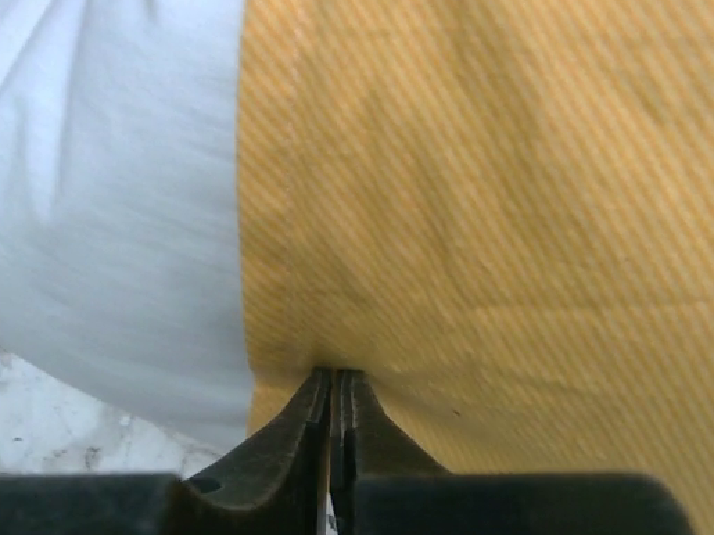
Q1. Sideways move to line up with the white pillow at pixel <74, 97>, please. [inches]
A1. My estimate is 2 inches left.

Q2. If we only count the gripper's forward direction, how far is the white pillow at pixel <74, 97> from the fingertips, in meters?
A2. Around 0.04 meters to go.

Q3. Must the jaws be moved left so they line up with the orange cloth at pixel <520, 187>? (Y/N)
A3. N

